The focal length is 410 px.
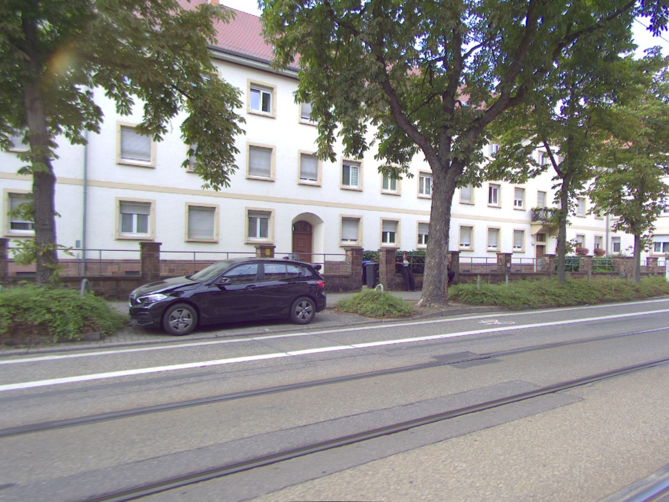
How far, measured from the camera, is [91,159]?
1655cm

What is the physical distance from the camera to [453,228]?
26.8 m

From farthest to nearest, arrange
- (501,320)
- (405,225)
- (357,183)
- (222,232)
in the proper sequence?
1. (405,225)
2. (357,183)
3. (222,232)
4. (501,320)

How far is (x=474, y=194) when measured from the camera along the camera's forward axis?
27810mm

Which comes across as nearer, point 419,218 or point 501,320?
point 501,320

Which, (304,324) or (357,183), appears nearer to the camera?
(304,324)

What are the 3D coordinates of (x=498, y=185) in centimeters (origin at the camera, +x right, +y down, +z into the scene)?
(1157, -441, 2906)

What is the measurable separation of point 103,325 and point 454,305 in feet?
28.5

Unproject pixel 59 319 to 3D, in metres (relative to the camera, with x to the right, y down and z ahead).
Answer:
(-4.82, 1.16, 7.23)

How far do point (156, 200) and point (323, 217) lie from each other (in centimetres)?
818

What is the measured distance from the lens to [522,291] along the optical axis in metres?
13.5

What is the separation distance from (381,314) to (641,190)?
1566 cm

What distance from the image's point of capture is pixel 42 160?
7.57 metres

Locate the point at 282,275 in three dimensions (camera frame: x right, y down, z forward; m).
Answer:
(-1.26, 0.58, 10.02)

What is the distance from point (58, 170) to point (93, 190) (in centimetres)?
132

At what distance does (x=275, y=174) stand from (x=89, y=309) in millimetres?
13787

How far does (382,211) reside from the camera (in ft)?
78.5

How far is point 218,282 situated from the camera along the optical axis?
27.8ft

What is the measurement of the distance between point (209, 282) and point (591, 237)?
3665cm

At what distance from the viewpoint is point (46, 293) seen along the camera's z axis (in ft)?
24.5

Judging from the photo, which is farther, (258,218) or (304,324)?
(258,218)

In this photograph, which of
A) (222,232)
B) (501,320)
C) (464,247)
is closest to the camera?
(501,320)

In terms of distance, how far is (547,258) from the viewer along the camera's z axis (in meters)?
22.0
